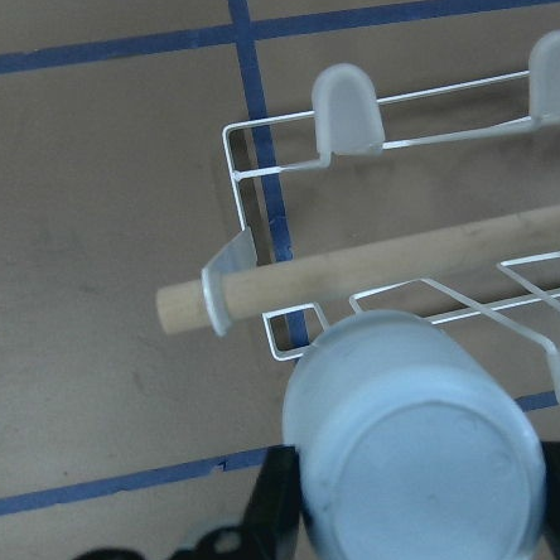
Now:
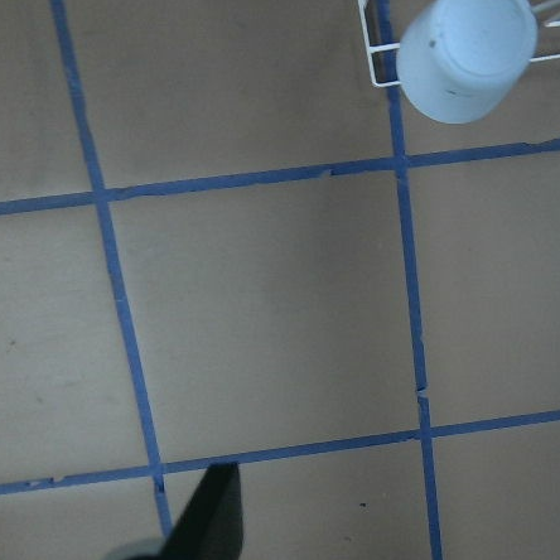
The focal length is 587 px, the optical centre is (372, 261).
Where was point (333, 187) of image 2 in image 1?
[230, 488]
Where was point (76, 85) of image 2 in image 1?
out of view
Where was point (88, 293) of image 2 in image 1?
out of view
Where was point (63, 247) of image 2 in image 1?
out of view
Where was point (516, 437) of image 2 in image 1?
out of view
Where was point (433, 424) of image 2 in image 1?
out of view
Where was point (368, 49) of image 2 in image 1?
[264, 315]
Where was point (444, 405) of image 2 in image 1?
out of view
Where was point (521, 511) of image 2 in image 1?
out of view
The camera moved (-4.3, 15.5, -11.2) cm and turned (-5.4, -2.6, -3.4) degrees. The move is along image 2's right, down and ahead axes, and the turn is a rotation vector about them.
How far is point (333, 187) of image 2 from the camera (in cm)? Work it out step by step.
In image 1: (230, 488)
Lens distortion: small
With the camera's turn undone = (230, 488) rotated by (5.4, 2.6, 3.4) degrees = (251, 417)
Disparity in y = 417 − 187 = 230 px
Pixels from centre = 417 − 261 = 156 px
Depth = (focal length × move down − pixels from centre × move ahead) ÷ disparity = (587 × 15.5 − 156 × (-11.2)) ÷ 230 = (9098.5 − (-1747.2)) ÷ 230 = 10845.7 ÷ 230 = 47.2 cm
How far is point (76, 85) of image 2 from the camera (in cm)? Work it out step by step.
In image 1: out of view, so can't triangulate
Depth ≈ 44.1 cm
